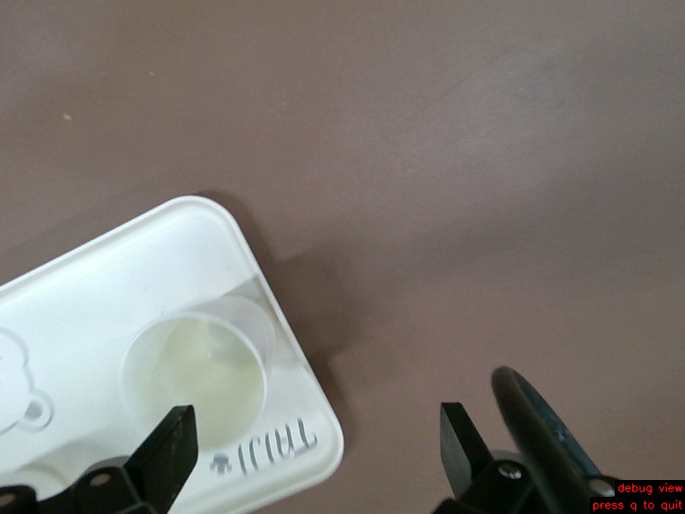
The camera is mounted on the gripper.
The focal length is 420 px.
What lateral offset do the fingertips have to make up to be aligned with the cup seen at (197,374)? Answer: left by 93 mm
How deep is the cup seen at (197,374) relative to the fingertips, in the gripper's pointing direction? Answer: 128 mm
